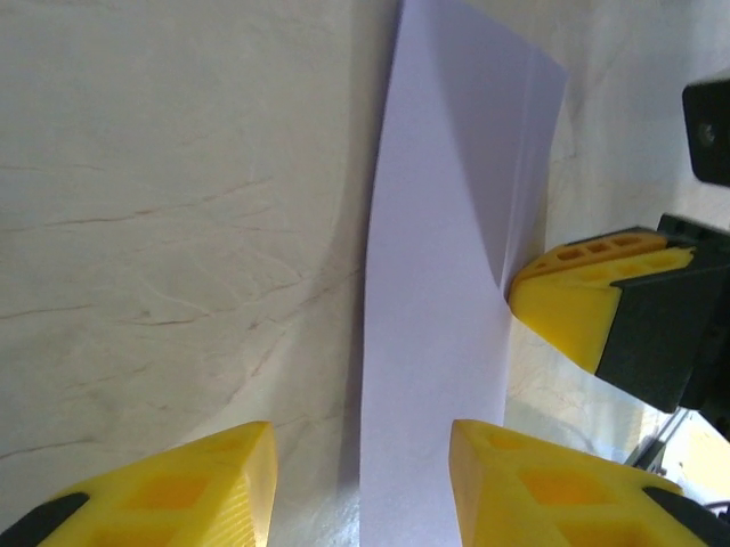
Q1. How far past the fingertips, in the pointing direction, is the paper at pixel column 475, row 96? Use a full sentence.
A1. Measured along the approach axis, the fingertips are short of the paper at pixel column 475, row 96 by 3.4 inches.

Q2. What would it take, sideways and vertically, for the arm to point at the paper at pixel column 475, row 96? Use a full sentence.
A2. Aligning the claw with the paper at pixel column 475, row 96 in the gripper's frame takes 1.5 inches to the right and 2.4 inches up.

